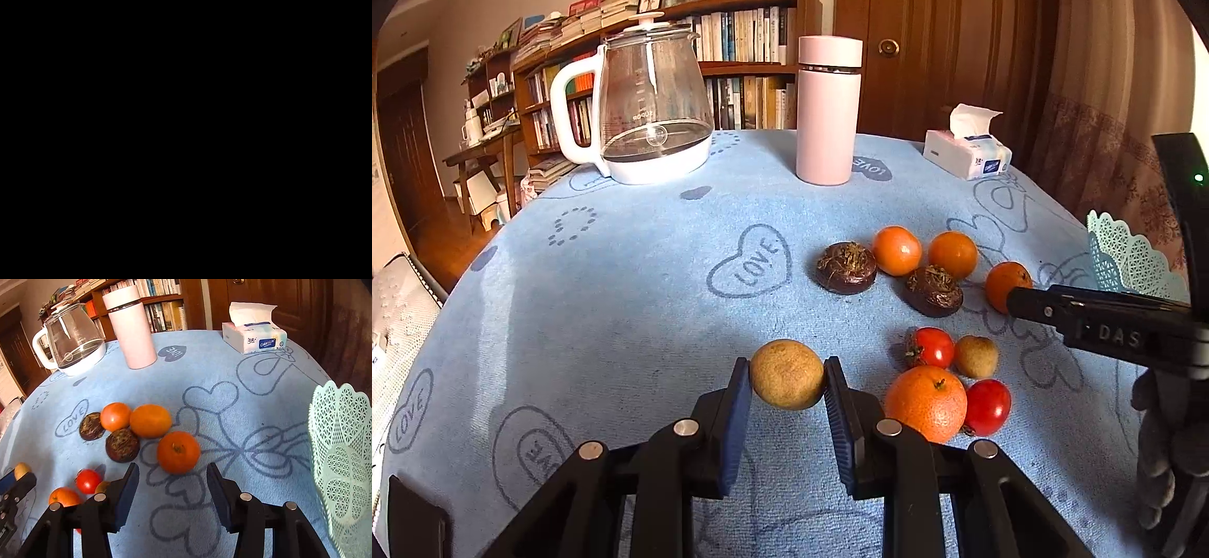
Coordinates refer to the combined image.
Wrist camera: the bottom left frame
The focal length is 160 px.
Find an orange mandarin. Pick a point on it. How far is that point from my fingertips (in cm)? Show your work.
Where the fingertips would meet: pixel (173, 470), depth ≈ 12.9 cm
Orange mandarin: pixel (178, 452), depth ≈ 12.9 cm
Forward = object depth − fingertip depth = 12.9 − 12.9 = 0.0 cm
Right of the fingertips ≈ 0.5 cm
Down from the fingertips ≈ -1.5 cm
Distance = √(forward² + right² + down²) = √(0.0² + 0.5² + (-1.5)²) = 1.6 cm
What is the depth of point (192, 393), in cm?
21.2
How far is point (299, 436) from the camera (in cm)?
14.1
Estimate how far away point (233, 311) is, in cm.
23.8
